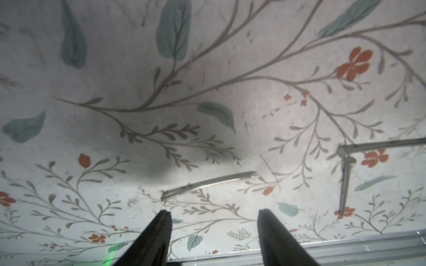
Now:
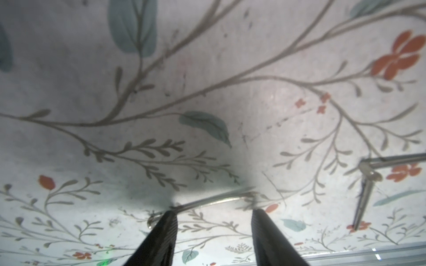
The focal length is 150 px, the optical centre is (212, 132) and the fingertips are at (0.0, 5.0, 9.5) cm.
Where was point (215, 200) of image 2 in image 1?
[220, 181]
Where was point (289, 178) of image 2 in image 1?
[282, 162]
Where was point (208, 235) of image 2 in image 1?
[212, 218]
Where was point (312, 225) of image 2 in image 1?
[304, 210]
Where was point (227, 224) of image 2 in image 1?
[229, 206]
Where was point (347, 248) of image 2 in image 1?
[337, 236]
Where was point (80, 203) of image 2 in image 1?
[107, 181]
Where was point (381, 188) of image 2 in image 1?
[358, 173]
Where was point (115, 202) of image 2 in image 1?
[136, 180]
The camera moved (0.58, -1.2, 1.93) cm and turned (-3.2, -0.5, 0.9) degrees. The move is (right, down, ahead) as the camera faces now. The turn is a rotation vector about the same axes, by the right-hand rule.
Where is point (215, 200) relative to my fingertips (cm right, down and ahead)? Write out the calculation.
In image 1: (220, 181)
Lens distortion: small
Corrected for the turn = (220, 181) rotated by (3.2, 0.5, -0.9) degrees = (222, 172)
Disparity in y = 172 - 200 = -28 px
Pixels from centre = 172 - 132 = 40 px
Depth = (focal length * move down - pixels from centre * move ahead) / disparity = (150 * (-1.2) - 40 * 1.93) / (-28) = (-180 - 77.2) / (-28) = -257.2 / (-28) = 9.2 cm
Right of the camera: about 0.2 cm
Down from the camera: about 3.9 cm
Offset = (right, down, depth) - fingertips = (0.2, 3.9, 9.2) - (0.0, 5.0, 9.5) = (0.2, -1.1, -0.3) cm
Between the fingers? maybe
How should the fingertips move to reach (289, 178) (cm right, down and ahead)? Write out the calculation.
In image 1: (282, 162)
Lens distortion: small
Corrected for the turn = (282, 162) rotated by (3.2, 0.5, -0.9) degrees = (283, 152)
Disparity in y = 152 - 178 = -26 px
Pixels from centre = 152 - 132 = 20 px
Depth = (focal length * move down - pixels from centre * move ahead) / disparity = (150 * (-1.2) - 20 * 1.93) / (-26) = (-180 - 38.6) / (-26) = -218.6 / (-26) = 8.4 cm
Right of the camera: about 4.3 cm
Down from the camera: about 2.4 cm
Offset = (right, down, depth) - fingertips = (4.3, 2.4, 8.4) - (0.0, 5.0, 9.5) = (4.3, -2.6, -1.1) cm
Between the fingers? no
